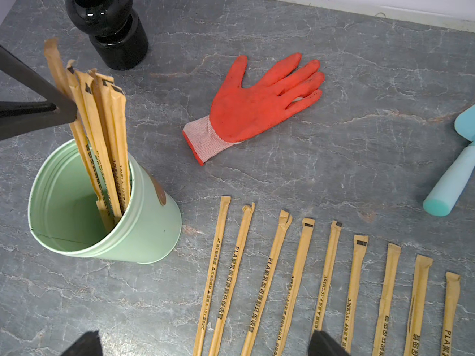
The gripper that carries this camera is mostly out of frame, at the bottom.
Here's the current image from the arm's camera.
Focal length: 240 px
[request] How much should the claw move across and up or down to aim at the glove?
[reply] 0.083 m right, then 0.066 m up
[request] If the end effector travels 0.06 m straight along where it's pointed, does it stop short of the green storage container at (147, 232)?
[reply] Yes
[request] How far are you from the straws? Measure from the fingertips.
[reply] 0.157 m
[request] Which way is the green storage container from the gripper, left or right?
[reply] Left
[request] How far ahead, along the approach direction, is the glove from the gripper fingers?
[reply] 0.343 m
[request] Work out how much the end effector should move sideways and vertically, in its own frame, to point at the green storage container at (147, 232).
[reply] 0.057 m left, then 0.040 m down
